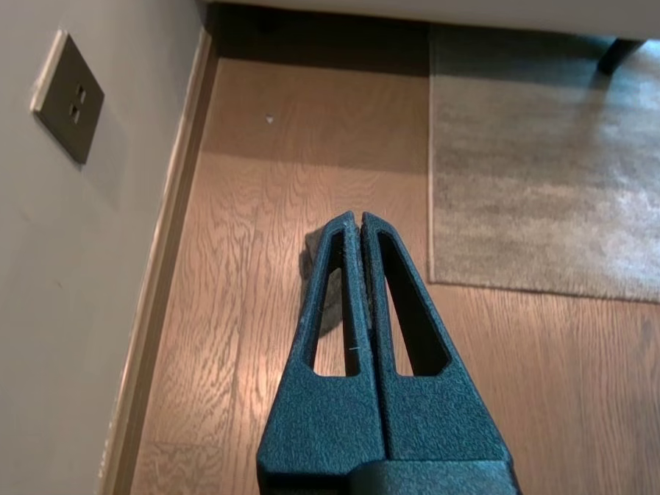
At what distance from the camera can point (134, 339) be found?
0.632 m

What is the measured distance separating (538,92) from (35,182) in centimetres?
84.3

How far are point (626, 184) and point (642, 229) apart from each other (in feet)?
0.272

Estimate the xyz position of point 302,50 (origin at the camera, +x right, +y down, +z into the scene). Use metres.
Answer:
(-0.053, -0.373, 0.915)

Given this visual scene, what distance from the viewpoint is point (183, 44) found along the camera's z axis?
29.15 inches

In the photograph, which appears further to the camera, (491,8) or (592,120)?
(592,120)

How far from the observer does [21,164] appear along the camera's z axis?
1.214ft

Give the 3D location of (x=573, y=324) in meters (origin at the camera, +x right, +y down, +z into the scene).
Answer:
(0.376, 0.120, 0.753)

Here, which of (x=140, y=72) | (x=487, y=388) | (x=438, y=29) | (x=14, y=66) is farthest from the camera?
(x=438, y=29)

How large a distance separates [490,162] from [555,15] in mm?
238

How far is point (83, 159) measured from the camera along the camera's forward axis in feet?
1.500

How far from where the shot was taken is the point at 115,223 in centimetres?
55.0

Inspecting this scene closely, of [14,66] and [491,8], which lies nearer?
[14,66]

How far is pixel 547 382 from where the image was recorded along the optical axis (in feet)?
2.360

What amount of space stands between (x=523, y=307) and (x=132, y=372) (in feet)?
1.911

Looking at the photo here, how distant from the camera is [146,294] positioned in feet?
2.161

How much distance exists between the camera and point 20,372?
0.391 m
